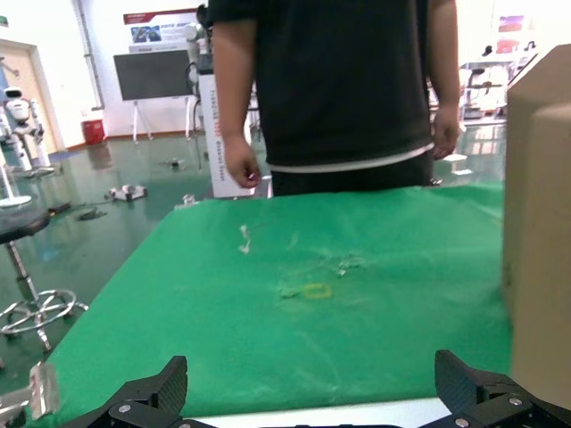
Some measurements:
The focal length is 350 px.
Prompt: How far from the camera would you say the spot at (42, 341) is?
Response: 148.3 centimeters

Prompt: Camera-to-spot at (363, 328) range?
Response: 39.7 centimeters

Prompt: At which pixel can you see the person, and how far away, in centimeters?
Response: (339, 89), 75.5 centimeters

